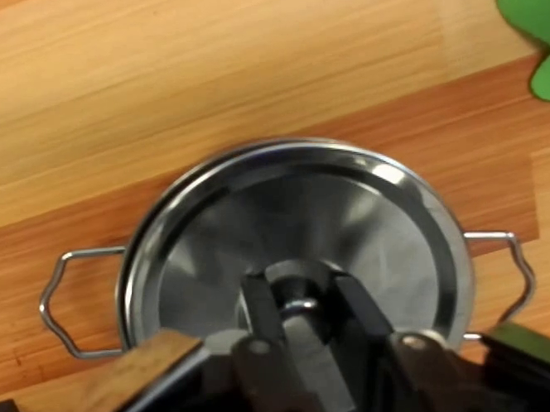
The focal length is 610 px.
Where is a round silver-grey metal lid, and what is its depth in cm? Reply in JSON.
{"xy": [307, 198], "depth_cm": 17.4}
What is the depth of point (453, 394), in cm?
10.1
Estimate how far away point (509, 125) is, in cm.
18.8
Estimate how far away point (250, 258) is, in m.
0.180
